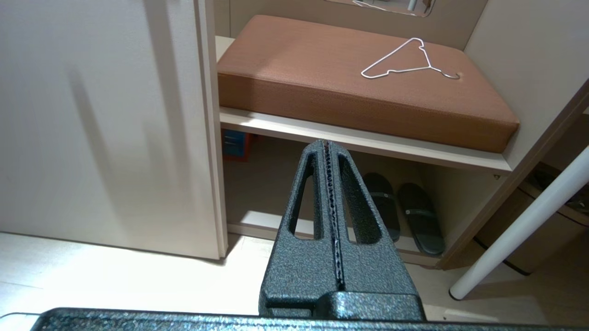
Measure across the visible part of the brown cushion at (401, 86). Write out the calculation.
True span ≈ 65.7 cm
Endpoints: (222, 56), (506, 105)
Span in pixels = √((506 − 222)² + (105 − 56)²) = 288 px
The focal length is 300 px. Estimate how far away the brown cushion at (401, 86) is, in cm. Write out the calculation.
Depth = focal length × true span / span in pixels = 300 × 65.7 / 288 = 68.4 cm
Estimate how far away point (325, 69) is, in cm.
68.9
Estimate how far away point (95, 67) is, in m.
0.491
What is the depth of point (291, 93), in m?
0.648
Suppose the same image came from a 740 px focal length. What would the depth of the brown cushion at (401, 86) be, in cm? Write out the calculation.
Depth = focal length × true span / span in pixels = 740 × 65.7 / 288 = 168.8 cm
